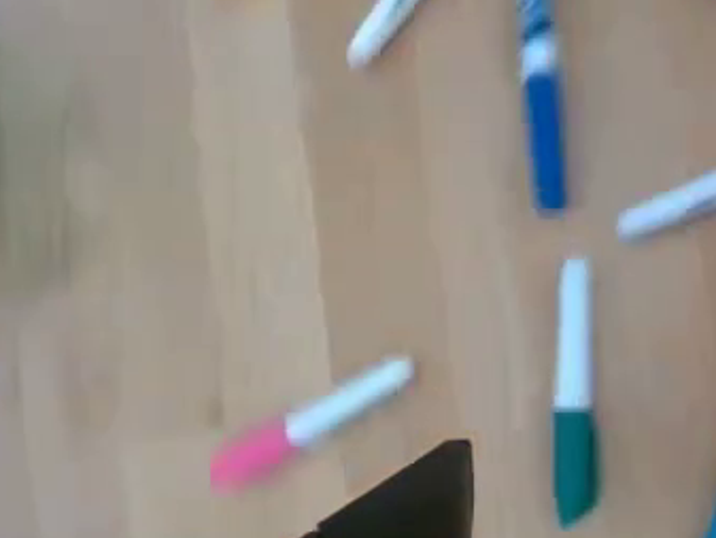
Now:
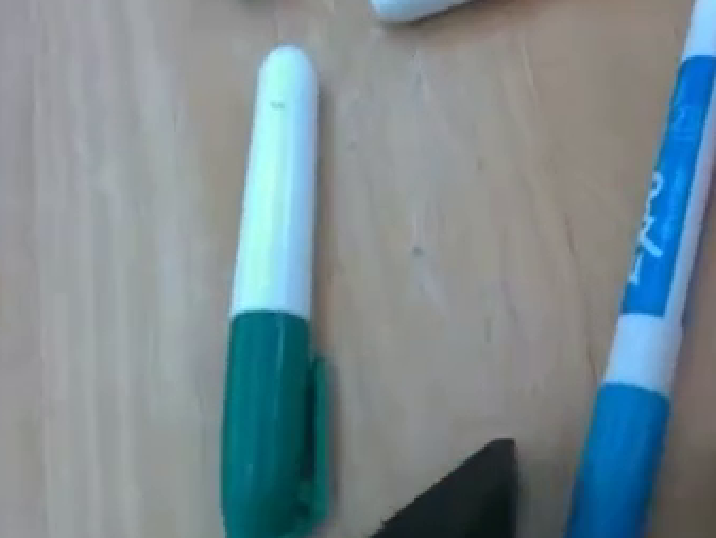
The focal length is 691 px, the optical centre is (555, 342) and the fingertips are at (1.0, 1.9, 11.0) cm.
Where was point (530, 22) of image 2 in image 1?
[712, 225]
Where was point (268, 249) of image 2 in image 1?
[572, 378]
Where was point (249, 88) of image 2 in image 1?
[553, 277]
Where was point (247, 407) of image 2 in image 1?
[566, 456]
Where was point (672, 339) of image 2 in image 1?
out of view
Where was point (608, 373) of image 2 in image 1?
out of view
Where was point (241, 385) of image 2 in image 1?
[562, 445]
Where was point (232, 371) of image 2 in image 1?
[556, 438]
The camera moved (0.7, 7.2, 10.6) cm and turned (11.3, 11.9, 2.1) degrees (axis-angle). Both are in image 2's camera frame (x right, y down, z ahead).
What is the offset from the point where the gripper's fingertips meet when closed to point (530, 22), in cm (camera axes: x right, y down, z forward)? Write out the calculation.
In image 1: (712, 225)
Lens distortion: small
Without the rotation = (712, 225) rotated by (-11.3, -11.9, -2.1) degrees = (563, 361)
Disparity in y = 361 - 22 = 339 px
Pixels from centre = 361 - 342 = 19 px
Depth = (focal length * move down - pixels from centre * move ahead) / disparity = (691 * 7.2 - 19 * 10.6) / 339 = (4975.2 - 201.4) / 339 = 4773.8 / 339 = 14.1 cm
Right of the camera = (x - centre x) * depth / focal length = (530 - 555) * 14.1 / 691 = -0.5 cm
Down from the camera = (y - centre y) * depth / focal length = (22 - 342) * 14.1 / 691 = -6.5 cm
Offset = (right, down, depth) - fingertips = (-0.5, -6.5, 14.1) - (1.0, 1.9, 11.0) = (-1.5, -8.4, 3.1) cm
Between the fingers? no
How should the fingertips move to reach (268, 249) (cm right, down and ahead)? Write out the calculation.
In image 1: (572, 378)
Lens distortion: small
Without the rotation = (572, 378) rotated by (-11.3, -11.9, -2.1) degrees = (429, 522)
Disparity in y = 522 - 249 = 273 px
Pixels from centre = 522 - 342 = 180 px
Depth = (focal length * move down - pixels from centre * move ahead) / disparity = (691 * 7.2 - 180 * 10.6) / 273 = (4975.2 - 1908) / 273 = 3067.2 / 273 = 11.2 cm
Right of the camera = (x - centre x) * depth / focal length = (268 - 555) * 11.2 / 691 = -4.7 cm
Down from the camera = (y - centre y) * depth / focal length = (249 - 342) * 11.2 / 691 = -1.5 cm
Offset = (right, down, depth) - fingertips = (-4.7, -1.5, 11.2) - (1.0, 1.9, 11.0) = (-5.7, -3.4, 0.2) cm
Between the fingers? no
